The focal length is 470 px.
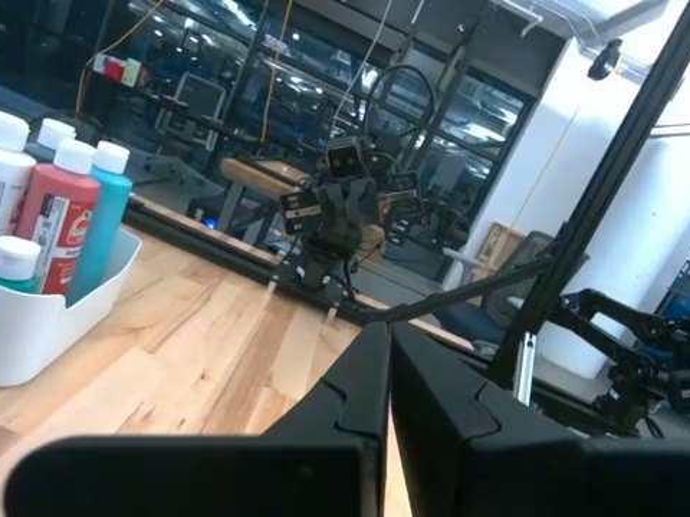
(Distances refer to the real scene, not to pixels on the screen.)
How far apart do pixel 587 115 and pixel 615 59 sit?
0.526 metres

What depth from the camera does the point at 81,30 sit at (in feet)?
13.662

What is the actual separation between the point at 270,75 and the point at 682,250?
3965 millimetres

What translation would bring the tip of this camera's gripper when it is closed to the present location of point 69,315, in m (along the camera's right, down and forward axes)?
(-0.229, 0.025, 0.259)

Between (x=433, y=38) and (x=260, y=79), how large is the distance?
1.722 meters

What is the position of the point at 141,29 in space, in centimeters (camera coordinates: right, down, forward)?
(-184.8, -208.4, 425.6)

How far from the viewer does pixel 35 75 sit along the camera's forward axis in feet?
13.852

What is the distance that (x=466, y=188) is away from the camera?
188.06 inches

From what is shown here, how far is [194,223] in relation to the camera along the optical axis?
0.899 metres

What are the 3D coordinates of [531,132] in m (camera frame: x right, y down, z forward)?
(1.840, -1.241, 4.563)

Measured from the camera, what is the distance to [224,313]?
608 mm

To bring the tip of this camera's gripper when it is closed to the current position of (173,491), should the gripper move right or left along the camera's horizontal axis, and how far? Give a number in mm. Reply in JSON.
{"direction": "left", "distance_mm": 25}

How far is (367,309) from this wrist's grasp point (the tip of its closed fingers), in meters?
0.699

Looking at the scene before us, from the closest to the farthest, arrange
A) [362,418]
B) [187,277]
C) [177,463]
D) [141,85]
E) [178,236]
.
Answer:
[177,463] → [362,418] → [187,277] → [178,236] → [141,85]

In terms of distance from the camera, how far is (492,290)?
760 millimetres

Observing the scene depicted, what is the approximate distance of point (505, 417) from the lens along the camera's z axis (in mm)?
63

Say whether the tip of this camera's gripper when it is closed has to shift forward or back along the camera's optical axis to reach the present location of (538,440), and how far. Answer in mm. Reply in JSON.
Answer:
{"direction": "back", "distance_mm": 52}

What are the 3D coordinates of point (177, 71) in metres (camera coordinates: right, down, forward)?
(-1.542, -1.728, 4.317)

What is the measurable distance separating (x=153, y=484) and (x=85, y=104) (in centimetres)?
485.3

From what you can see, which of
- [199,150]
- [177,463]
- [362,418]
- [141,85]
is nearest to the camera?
[177,463]

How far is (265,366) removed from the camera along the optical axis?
0.524 metres

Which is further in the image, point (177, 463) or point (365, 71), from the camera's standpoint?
point (365, 71)

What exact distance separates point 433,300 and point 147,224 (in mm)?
487

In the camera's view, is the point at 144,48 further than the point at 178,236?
Yes

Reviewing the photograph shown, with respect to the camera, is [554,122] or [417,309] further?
[554,122]

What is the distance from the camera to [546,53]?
4496mm

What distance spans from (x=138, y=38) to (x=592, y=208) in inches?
182.54
